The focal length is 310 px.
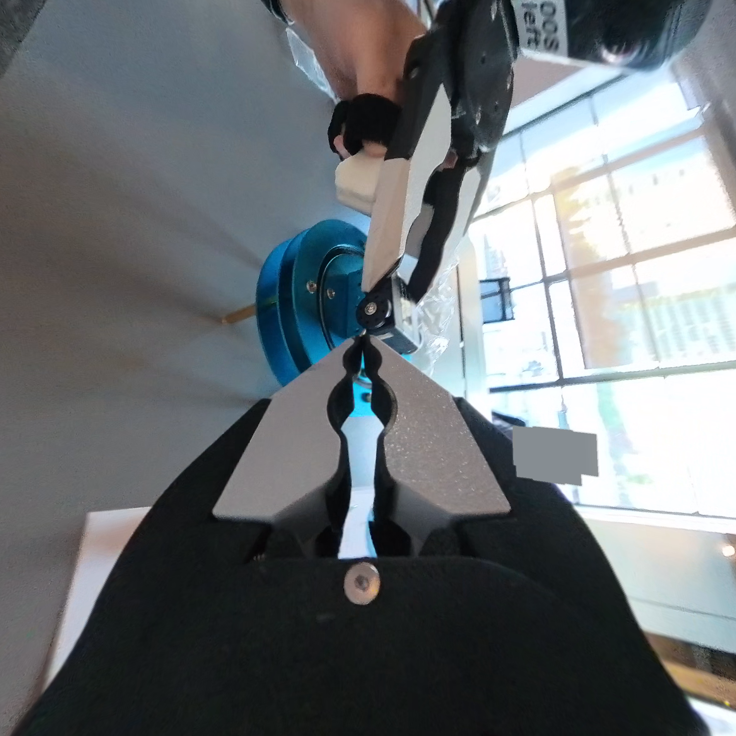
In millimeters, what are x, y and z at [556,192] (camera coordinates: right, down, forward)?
(2318, -2154, 3812)

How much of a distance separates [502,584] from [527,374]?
12.686 feet

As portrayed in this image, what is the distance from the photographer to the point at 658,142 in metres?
3.309

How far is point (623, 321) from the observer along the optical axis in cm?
309.8

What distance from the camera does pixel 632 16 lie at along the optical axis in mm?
129

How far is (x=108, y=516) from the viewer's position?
0.137m

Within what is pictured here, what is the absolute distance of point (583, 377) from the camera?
10.358ft

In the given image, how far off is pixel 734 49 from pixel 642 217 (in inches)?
60.02

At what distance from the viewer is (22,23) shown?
0.446 feet

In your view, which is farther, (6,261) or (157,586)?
(6,261)

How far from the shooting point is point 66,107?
0.476ft

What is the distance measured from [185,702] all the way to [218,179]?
0.251 m

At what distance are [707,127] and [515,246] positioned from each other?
1875 millimetres

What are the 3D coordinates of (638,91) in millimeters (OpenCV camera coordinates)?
(3101, -3174, 3551)

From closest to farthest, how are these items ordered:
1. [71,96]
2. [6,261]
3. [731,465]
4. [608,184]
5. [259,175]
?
[6,261] → [71,96] → [259,175] → [731,465] → [608,184]

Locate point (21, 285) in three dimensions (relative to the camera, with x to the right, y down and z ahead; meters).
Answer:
(-0.139, -0.033, 0.125)

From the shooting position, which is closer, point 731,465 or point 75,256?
point 75,256

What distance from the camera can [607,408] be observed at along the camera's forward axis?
9.863ft

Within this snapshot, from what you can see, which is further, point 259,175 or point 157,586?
point 259,175

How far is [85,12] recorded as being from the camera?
15.7 centimetres

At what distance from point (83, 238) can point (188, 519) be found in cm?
15.4

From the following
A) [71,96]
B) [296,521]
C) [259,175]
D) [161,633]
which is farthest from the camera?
[259,175]

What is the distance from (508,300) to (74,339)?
2974 millimetres
